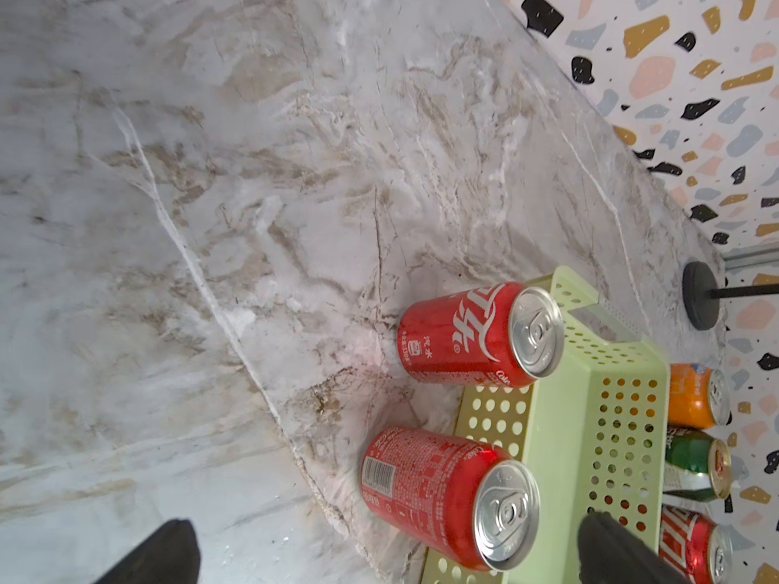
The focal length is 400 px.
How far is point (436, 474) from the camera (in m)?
0.24
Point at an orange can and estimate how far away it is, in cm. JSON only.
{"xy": [697, 396], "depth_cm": 39.0}
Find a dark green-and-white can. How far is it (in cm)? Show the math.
Pixel: (697, 455)
Edge pixels: (665, 462), (731, 466)
Size in pixels = √((731 - 665)² + (466 - 462)²) = 66 px
Physical size ≈ 6.4 cm
Distance from the camera = focal length · physical size / size in pixels = 400 · 6.4 / 66 = 38.8 cm
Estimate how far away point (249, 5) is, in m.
0.28
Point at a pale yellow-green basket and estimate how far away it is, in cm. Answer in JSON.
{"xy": [583, 425], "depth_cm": 43.8}
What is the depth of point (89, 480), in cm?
20.7
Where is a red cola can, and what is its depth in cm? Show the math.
Pixel: (446, 486)
Edge pixels: (370, 444), (534, 537)
Size in pixels = √((534 - 370)² + (537 - 444)²) = 189 px
Physical size ≈ 11.8 cm
Distance from the camera = focal length · physical size / size in pixels = 400 · 11.8 / 189 = 25.0 cm
